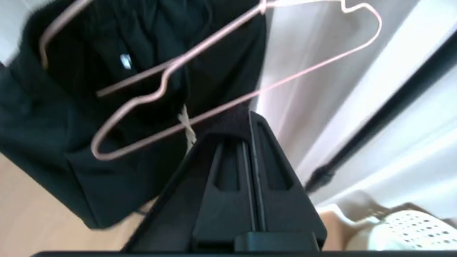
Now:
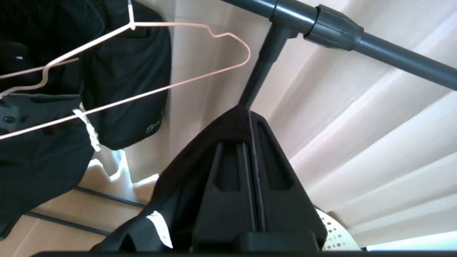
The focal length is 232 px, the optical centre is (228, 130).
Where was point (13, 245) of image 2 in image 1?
[114, 235]
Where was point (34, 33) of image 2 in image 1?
[139, 37]
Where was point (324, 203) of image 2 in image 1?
[441, 212]
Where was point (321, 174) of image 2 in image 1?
[445, 178]
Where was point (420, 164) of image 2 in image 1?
out of view
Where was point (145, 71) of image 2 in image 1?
[239, 67]
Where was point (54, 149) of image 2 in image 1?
[152, 155]
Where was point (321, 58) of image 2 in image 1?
out of view
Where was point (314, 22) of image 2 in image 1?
out of view
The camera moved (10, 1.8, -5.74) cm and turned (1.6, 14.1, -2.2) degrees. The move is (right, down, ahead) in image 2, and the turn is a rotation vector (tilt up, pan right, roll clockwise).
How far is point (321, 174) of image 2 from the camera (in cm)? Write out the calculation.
In image 1: (445, 178)
Lens distortion: small
With the camera's turn undone = (445, 178) rotated by (-1.6, -14.1, 2.2) degrees = (356, 182)
Shift in x = 356 - 321 = 35 px
Pixels from centre = 356 - 228 = 128 px
Depth = (focal length * move right - pixels from centre * move ahead) / shift = (232 * 10 - 128 * (-5.74)) / 35 = (2320 - (-734.72)) / 35 = 3054.72 / 35 = 87.3 cm
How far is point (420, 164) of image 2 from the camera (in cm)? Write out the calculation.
In image 1: out of view, so can't triangulate
Depth by eye ~ 68.9 cm
